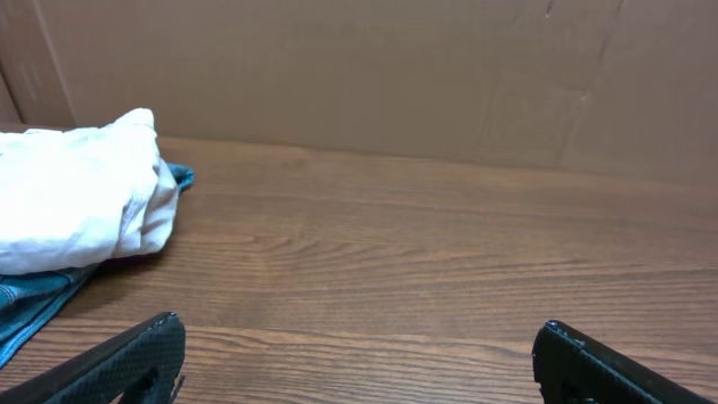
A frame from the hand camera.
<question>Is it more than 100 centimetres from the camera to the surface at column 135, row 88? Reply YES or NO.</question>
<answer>NO</answer>
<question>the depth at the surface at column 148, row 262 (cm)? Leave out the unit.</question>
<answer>34.6</answer>
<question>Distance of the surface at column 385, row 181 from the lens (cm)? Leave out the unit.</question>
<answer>53.6</answer>
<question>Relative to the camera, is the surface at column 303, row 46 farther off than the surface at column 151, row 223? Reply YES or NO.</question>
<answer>YES</answer>
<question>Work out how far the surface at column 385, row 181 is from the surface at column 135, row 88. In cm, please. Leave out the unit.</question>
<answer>41.1</answer>
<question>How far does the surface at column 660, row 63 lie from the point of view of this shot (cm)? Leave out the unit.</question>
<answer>54.7</answer>
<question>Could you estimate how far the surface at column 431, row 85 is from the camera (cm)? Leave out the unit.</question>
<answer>56.4</answer>
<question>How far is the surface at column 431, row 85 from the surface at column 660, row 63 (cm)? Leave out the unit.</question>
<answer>34.5</answer>
